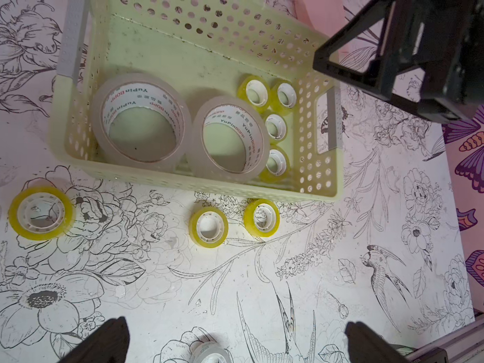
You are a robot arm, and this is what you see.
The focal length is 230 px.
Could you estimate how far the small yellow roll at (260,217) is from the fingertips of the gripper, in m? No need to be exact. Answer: Something like 0.24 m.
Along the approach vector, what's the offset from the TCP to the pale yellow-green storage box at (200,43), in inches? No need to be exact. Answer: Approx. 12 in.
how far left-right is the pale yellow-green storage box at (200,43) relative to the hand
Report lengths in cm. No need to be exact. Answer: Looks like 5 cm left.
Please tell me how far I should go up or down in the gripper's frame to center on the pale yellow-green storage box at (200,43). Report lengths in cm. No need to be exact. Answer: Move 13 cm up.
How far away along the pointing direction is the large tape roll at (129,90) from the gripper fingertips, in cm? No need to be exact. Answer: 21 cm forward.
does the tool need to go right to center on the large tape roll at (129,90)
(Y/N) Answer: N
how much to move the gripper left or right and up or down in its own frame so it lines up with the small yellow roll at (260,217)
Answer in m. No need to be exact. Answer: Go 0.03 m right and 0.08 m down.
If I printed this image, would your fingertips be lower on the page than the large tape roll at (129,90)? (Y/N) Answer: Y.
